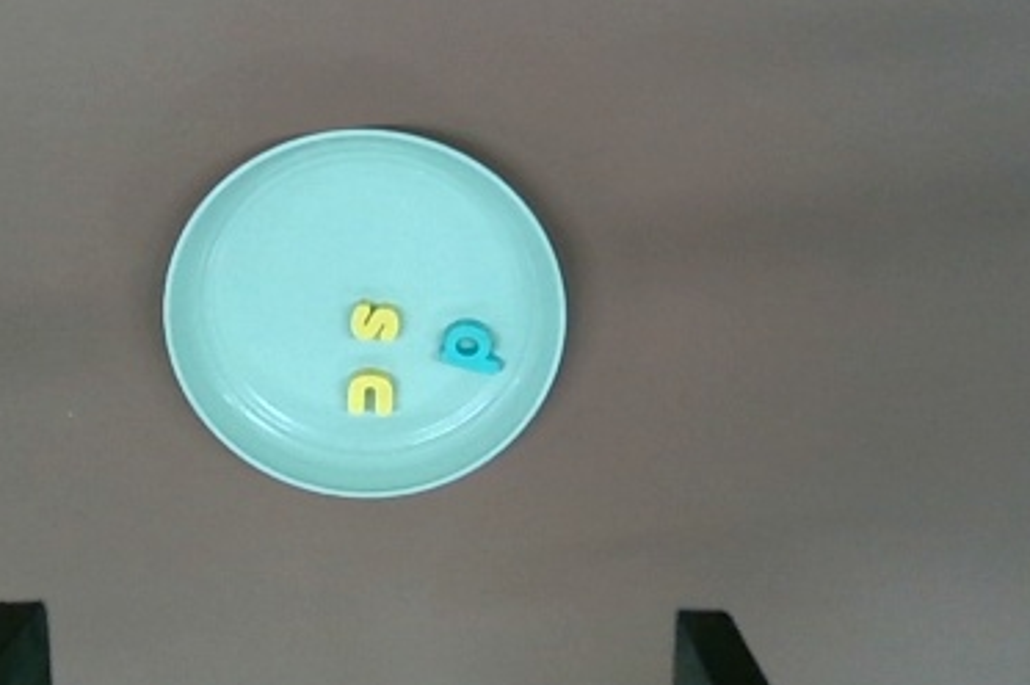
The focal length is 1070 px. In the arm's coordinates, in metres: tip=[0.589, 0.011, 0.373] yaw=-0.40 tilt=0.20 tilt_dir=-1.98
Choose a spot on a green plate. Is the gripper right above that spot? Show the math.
Green plate: pixel (271, 266)
Going straight down, the gripper lands at: (412, 137)
Gap right in the image ≈ -0.073 m
Gap up in the image ≈ -0.070 m
Image right, in the arm's axes = (cos(yaw), sin(yaw)) = (cos(-0.40), sin(-0.40)) = (0.921, -0.389)
Image up, in the arm's axes = (-sin(yaw), cos(yaw)) = (0.389, 0.921)
Move = gap right * image right + gap up * image up = -0.073 * (0.921, -0.389) + (-0.070) * (0.389, 0.921) = (-0.094, -0.036) m
Target = tip + move = (0.589, 0.011) + (-0.094, -0.036) = (0.495, -0.025) m
Length of the move = sqrt((-0.094)^2 + (-0.036)^2) = 0.101 m
Lined up (within 0.02 m)? 0.101 >= 0.02, so no
